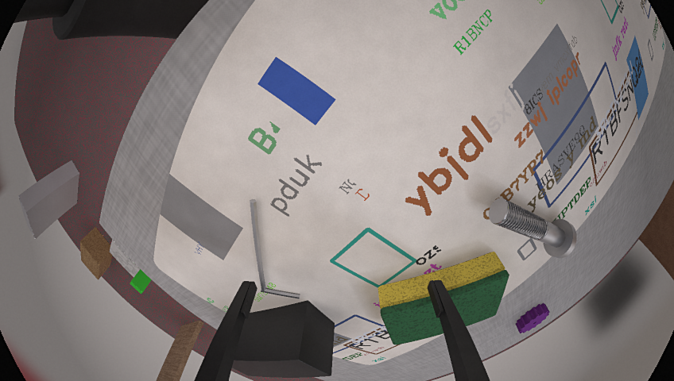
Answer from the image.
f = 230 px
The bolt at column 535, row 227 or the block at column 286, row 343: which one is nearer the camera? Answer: bolt
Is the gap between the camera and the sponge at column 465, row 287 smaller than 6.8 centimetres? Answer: no
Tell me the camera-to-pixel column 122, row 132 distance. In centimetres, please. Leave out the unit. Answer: 99.6
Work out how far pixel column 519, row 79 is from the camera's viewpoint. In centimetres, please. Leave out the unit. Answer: 8.4
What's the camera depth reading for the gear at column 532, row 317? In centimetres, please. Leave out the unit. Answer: 18.6
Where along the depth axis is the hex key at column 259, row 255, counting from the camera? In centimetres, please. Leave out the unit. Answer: 14.3
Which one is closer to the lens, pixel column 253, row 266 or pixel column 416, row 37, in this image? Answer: pixel column 416, row 37
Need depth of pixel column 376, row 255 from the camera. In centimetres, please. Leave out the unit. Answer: 14.2
